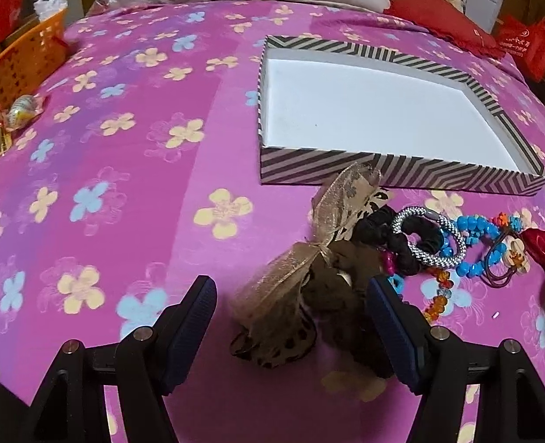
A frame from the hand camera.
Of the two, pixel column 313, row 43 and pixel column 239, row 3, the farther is pixel column 239, row 3.
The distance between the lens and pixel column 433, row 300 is 15.3 cm.
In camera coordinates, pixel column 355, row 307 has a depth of 12.5 cm.
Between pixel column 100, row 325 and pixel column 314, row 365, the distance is 13.3 cm.
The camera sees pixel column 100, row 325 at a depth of 13.7 cm.
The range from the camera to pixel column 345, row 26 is 43.1 cm.
